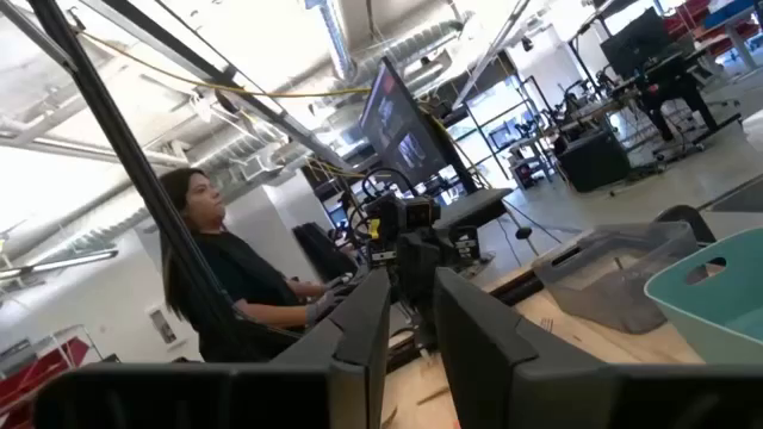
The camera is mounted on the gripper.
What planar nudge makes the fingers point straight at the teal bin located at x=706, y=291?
325 mm right, then 154 mm down
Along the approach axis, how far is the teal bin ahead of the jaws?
244 mm
